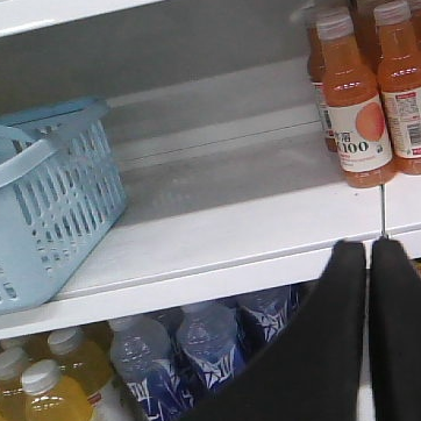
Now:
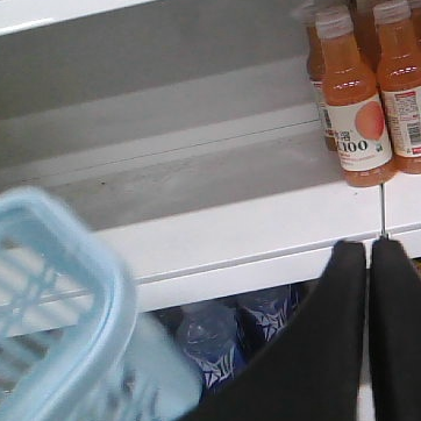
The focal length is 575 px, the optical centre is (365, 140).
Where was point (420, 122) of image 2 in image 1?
[420, 123]
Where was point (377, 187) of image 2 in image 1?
[377, 188]
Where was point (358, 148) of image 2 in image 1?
[359, 149]
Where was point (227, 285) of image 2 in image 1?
[227, 286]
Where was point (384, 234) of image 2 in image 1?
[384, 234]
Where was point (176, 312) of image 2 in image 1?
[176, 312]
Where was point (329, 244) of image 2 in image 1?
[329, 245]
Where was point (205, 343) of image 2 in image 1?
[205, 344]
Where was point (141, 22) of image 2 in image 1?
[141, 23]
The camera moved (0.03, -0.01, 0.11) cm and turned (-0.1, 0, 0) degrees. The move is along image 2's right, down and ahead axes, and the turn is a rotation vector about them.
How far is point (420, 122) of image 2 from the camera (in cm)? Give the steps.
Same point in image 1: (420, 123)
Lens distortion: small
With the camera's turn undone = (420, 123) rotated by (0.1, 0, 0) degrees = (420, 122)
Disparity in x = 420 - 420 = 0 px, too small to triangulate
Depth by eye ~ 64.8 cm
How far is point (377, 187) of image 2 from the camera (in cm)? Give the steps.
Same point in image 1: (377, 188)
Lens distortion: small
With the camera's turn undone = (377, 188) rotated by (0.1, 0, 0) degrees = (377, 187)
Disparity in x = 377 - 377 = 0 px, too small to triangulate
Depth by eye ~ 66.5 cm
